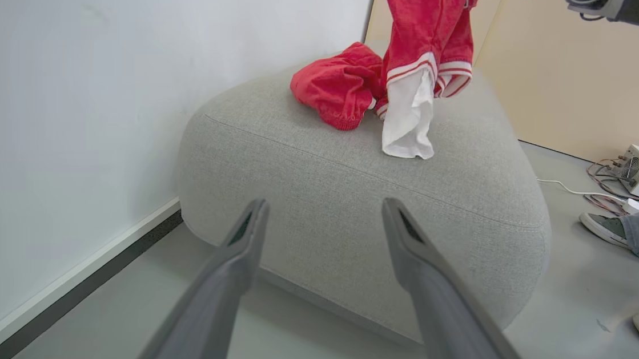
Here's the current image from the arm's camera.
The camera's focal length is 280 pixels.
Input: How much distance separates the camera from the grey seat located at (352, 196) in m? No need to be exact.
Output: 0.35 meters
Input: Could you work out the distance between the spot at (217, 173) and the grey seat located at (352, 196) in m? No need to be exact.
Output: 0.20 meters
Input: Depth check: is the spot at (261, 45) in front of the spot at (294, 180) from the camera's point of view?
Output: No
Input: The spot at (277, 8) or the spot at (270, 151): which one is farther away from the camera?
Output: The spot at (277, 8)
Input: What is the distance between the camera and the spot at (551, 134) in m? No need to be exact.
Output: 1.40 meters
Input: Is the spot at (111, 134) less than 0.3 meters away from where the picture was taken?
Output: No
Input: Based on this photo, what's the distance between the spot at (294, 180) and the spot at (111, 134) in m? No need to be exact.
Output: 0.31 meters
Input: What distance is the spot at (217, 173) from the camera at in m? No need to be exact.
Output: 0.40 meters
